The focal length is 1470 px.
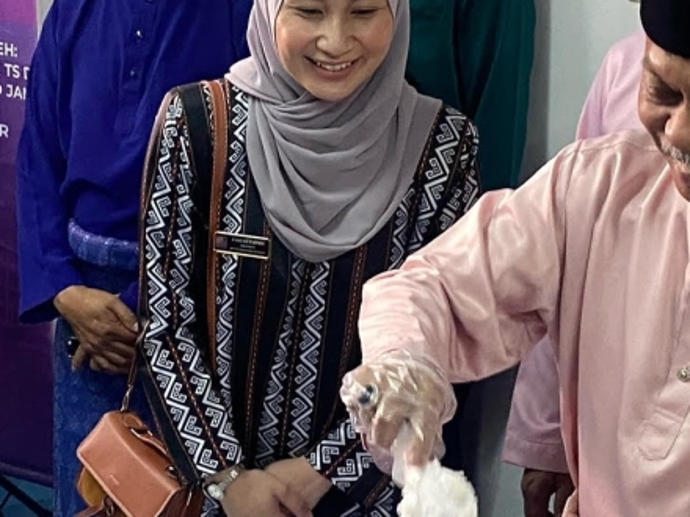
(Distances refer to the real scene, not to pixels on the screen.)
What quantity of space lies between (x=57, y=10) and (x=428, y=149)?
995mm

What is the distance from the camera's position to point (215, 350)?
209cm

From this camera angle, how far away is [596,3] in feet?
8.62

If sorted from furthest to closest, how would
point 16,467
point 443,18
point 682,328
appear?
point 16,467
point 443,18
point 682,328

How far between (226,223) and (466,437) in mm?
727

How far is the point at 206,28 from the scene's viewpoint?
8.76 feet

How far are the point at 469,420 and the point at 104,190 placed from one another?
767 mm

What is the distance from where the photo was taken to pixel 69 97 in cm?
275

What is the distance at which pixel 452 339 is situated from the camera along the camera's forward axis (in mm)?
1578

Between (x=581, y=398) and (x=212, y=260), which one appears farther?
(x=212, y=260)

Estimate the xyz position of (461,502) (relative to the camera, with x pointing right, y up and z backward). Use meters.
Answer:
(0.10, -0.21, -1.27)

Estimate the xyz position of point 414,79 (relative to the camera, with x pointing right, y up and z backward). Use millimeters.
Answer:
(124, 318, -2623)

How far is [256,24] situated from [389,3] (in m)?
0.21

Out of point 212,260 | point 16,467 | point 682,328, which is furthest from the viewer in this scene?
point 16,467

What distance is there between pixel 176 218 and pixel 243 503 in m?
0.45

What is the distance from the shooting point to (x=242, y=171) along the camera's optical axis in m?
2.12

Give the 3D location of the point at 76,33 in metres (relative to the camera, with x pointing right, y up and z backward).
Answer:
(-0.50, 0.42, -2.77)

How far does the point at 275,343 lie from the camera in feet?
6.88

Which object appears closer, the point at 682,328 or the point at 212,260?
the point at 682,328

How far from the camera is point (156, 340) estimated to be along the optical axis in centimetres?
204

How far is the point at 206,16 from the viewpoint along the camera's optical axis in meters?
2.67

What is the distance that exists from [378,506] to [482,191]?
0.65 metres

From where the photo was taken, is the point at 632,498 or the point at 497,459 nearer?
the point at 632,498
